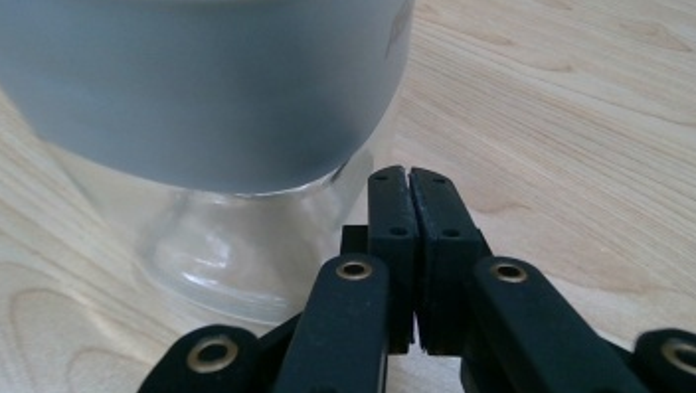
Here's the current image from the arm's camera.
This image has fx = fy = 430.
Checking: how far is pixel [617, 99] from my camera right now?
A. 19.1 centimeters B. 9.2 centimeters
A
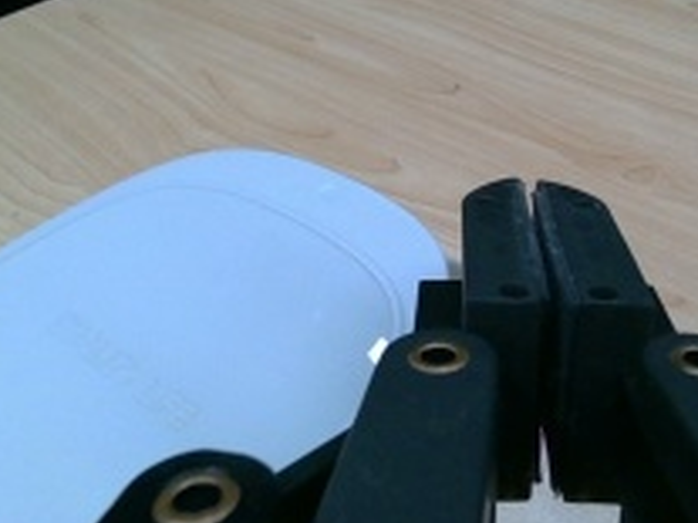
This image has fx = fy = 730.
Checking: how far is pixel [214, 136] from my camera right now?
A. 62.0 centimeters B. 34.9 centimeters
B
